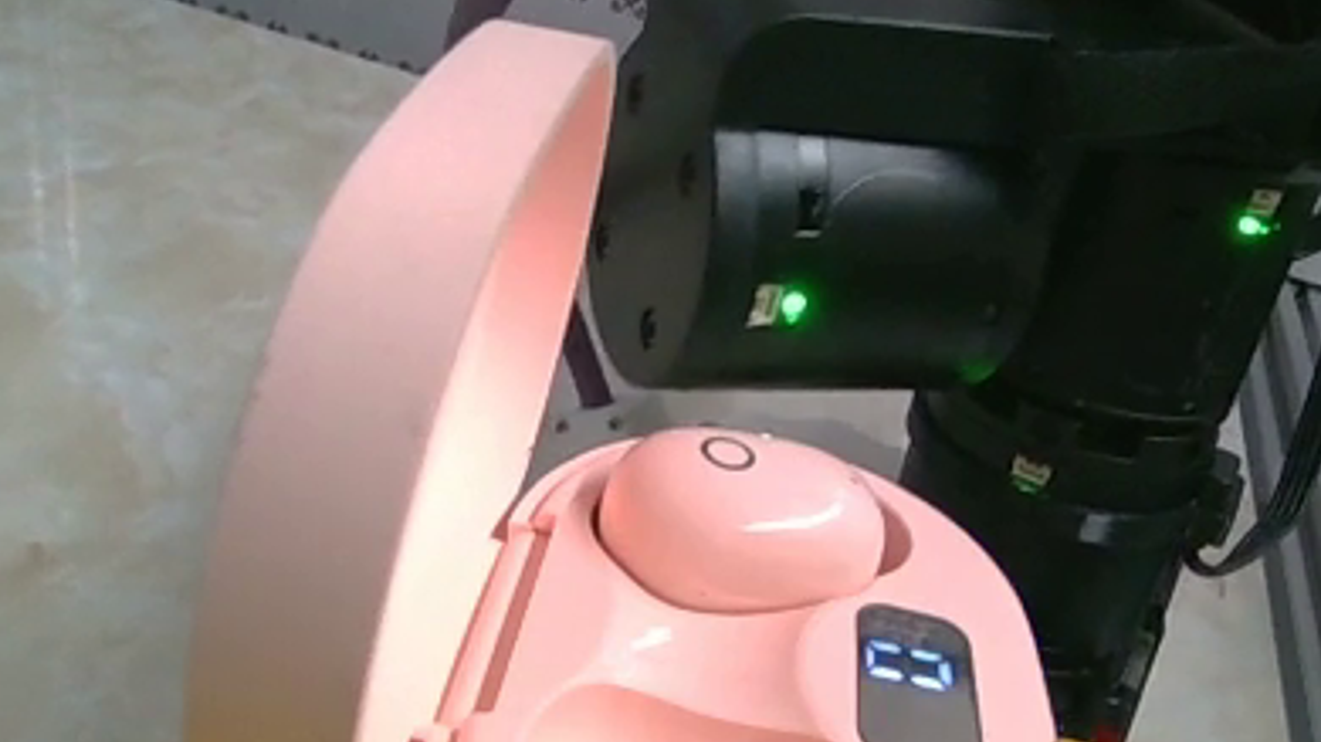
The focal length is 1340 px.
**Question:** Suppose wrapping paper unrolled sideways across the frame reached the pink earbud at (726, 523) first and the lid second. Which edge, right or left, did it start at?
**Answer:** right

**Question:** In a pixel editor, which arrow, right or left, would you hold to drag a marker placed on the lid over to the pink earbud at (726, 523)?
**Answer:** right

